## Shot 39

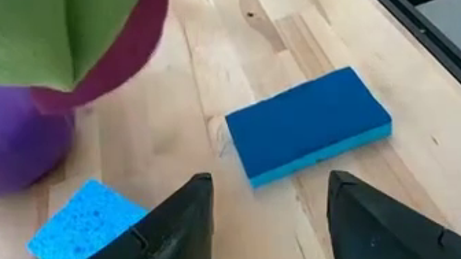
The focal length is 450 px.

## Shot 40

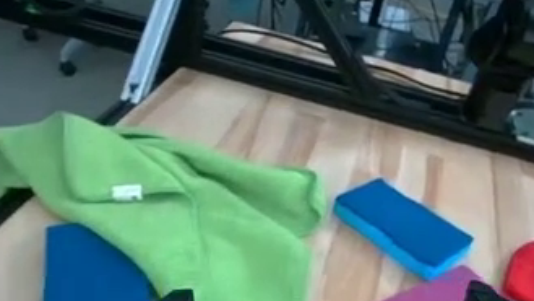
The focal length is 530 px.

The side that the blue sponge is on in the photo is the right.
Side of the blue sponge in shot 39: right.
